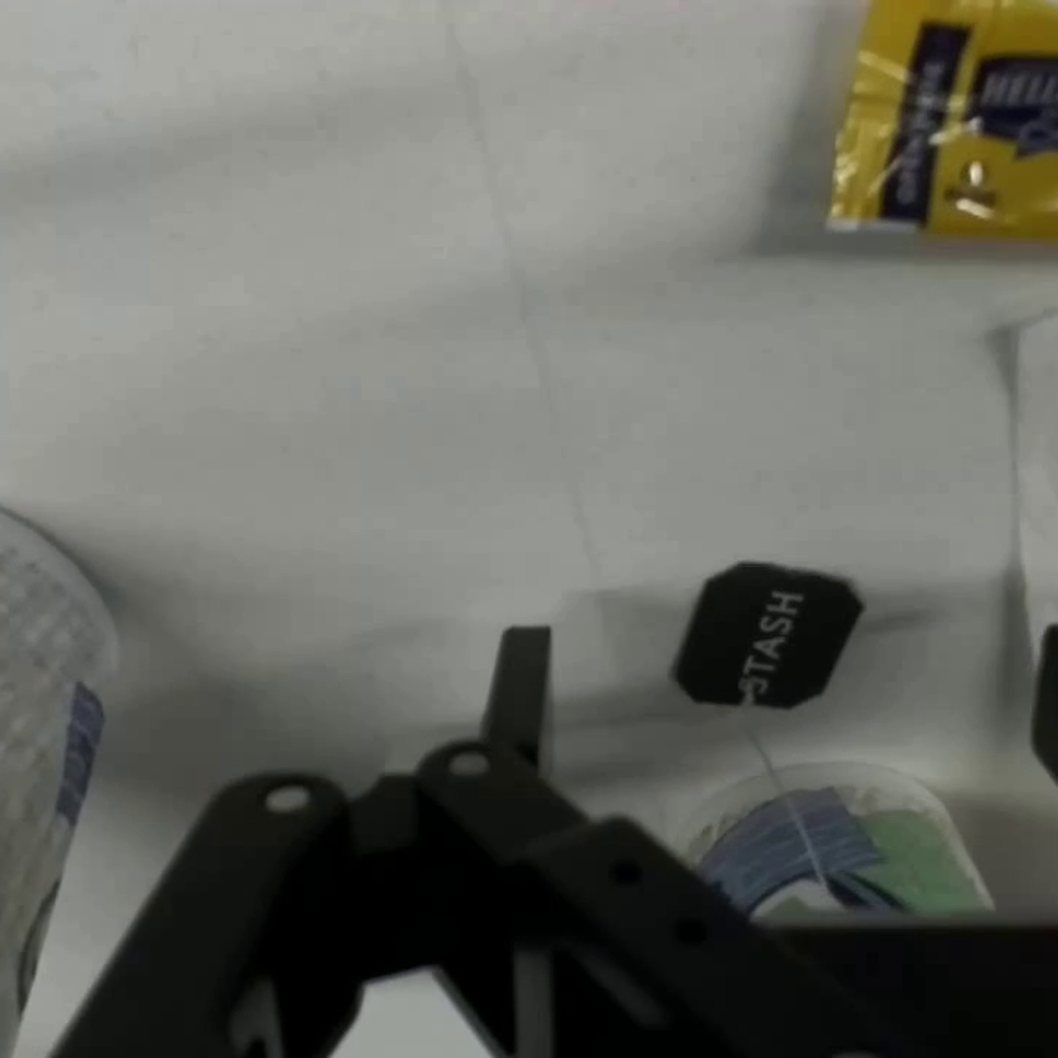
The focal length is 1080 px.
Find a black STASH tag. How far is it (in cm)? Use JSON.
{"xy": [767, 635], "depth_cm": 19.2}
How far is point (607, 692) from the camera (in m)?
0.20
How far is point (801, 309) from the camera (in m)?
0.15
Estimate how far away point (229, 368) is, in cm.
15.5
